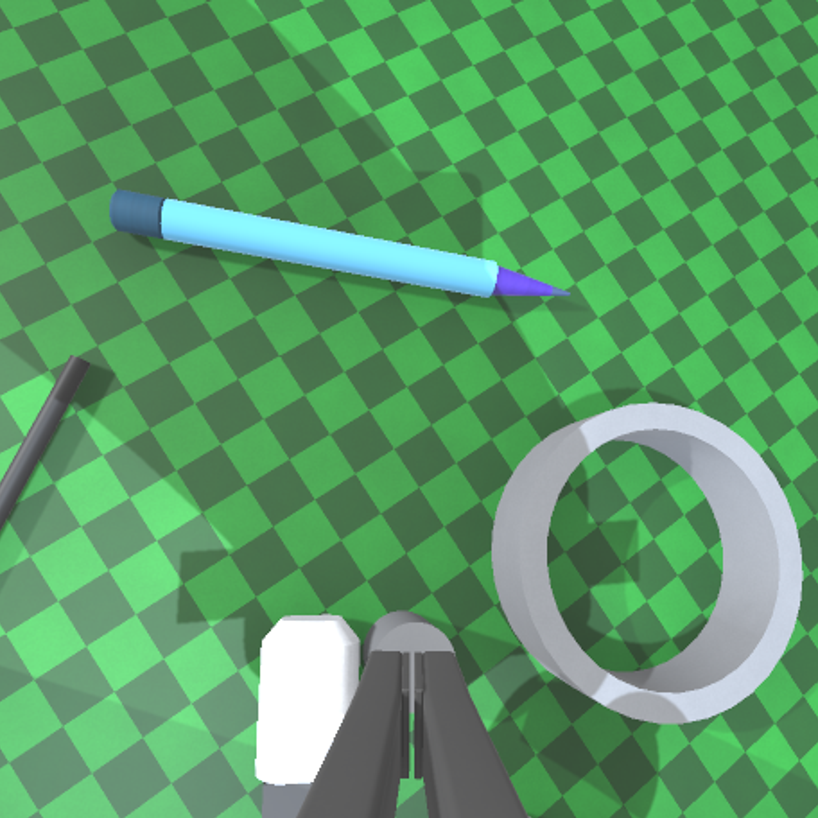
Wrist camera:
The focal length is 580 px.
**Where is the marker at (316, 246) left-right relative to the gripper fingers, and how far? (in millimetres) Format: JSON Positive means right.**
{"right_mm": -29}

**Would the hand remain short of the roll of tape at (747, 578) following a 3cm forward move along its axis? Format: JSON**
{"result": true}

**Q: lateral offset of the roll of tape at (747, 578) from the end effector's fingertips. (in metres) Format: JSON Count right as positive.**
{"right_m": 0.109}

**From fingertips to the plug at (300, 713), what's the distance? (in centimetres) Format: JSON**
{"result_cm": 3.3}

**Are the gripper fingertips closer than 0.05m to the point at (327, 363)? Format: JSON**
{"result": false}

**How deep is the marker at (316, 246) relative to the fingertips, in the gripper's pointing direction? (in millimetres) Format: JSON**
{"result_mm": 49}

